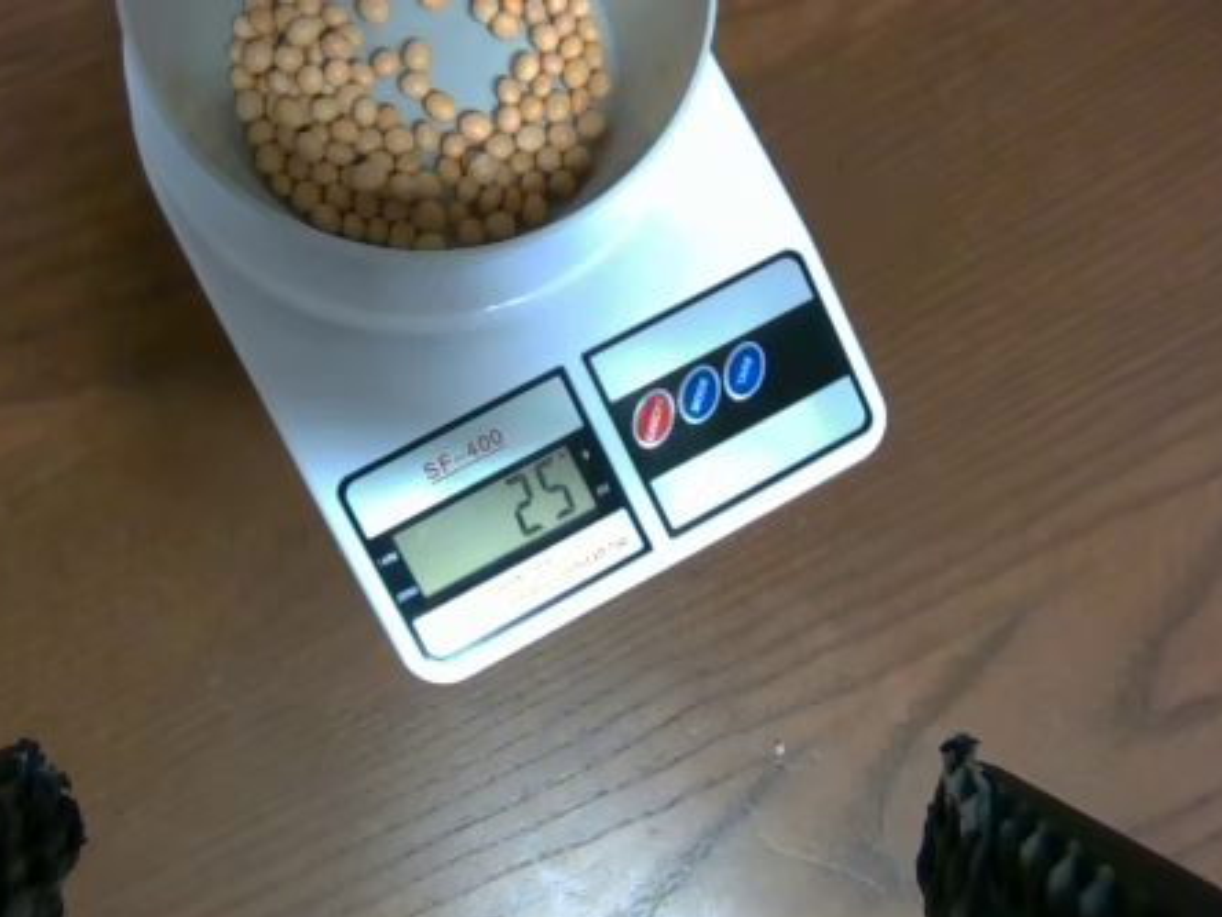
[INFO] the display located at (538, 499) breadth: 1.8 cm.
[INFO] the display located at (538, 499) length estimate: 5.1 cm.
[INFO] range the display located at (538, 499) to the white scale located at (538, 444): 1.5 cm.
[INFO] the white scale located at (538, 444) depth (from camera): 23.7 cm.
[INFO] the display located at (538, 499) camera range: 23.8 cm.
